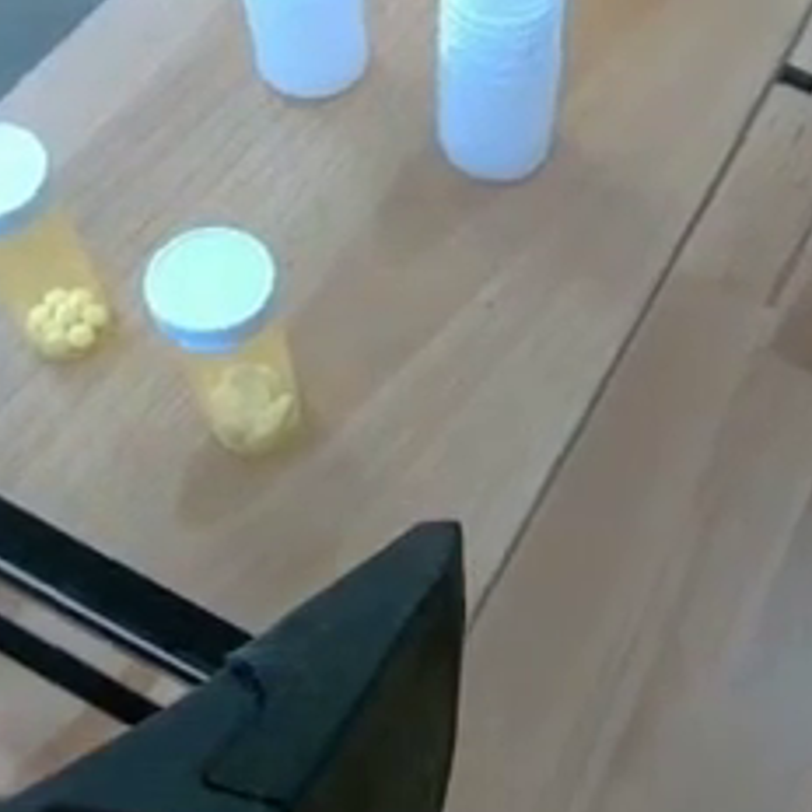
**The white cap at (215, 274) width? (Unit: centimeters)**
2.6 cm

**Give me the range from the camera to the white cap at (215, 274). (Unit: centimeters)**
23.2 cm

